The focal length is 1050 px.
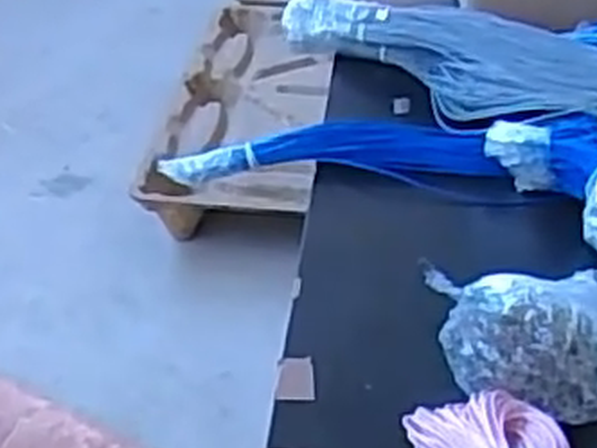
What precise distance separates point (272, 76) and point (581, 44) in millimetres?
1306

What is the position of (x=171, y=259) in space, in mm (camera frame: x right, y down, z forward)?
(-246, 69, 2022)

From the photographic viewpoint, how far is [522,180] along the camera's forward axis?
0.98 m

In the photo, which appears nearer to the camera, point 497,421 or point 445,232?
point 497,421

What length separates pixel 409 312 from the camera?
2.795 ft

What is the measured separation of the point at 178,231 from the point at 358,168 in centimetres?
106.6

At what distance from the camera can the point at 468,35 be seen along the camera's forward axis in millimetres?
1156

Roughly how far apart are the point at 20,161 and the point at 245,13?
2.532 ft

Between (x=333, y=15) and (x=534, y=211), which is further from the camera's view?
(x=333, y=15)

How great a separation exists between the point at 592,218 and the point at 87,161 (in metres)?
1.52

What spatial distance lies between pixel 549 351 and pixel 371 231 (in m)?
0.29

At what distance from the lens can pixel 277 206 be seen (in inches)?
76.18

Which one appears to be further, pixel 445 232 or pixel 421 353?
pixel 445 232

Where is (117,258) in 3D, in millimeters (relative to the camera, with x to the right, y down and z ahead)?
(-356, 67, 2046)

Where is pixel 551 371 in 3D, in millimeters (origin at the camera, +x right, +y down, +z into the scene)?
(162, 95, 687)

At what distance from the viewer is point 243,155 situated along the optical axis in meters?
1.03

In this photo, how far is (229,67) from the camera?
2.49 meters

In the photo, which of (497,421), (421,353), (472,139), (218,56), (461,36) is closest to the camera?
(497,421)

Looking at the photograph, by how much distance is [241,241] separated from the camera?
6.635 ft

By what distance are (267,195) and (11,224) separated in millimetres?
548

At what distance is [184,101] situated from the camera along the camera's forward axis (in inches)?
92.42

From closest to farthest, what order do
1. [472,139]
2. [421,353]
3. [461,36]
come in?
1. [421,353]
2. [472,139]
3. [461,36]

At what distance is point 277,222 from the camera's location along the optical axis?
6.602 feet
